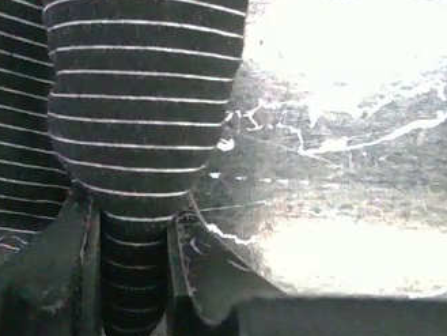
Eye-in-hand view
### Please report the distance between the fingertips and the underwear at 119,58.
Approximately 5.5 cm.

